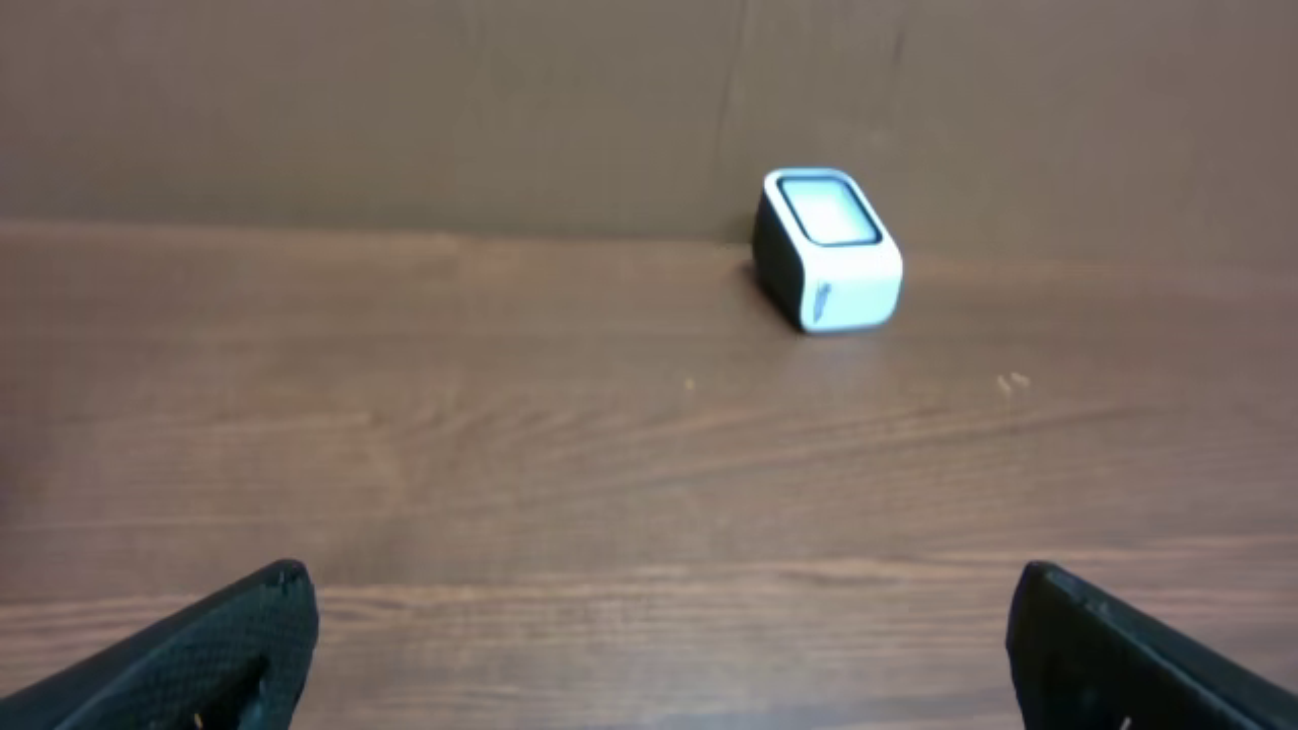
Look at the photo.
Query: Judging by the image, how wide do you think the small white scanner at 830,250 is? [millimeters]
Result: 113 mm.
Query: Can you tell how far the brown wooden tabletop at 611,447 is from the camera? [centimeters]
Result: 39.0 cm.
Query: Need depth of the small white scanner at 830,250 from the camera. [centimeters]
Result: 49.7 cm.
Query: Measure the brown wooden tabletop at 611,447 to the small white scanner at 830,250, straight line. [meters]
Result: 0.235 m.
